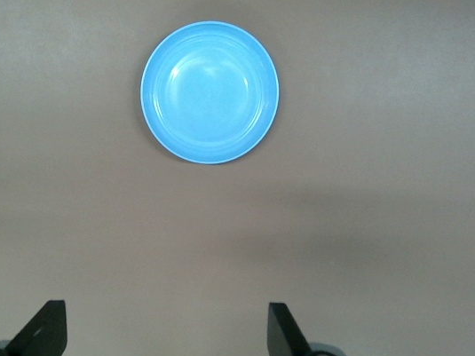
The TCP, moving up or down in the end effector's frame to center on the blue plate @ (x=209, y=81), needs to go 17 centimetres up.
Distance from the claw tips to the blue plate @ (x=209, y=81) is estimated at 40 centimetres.
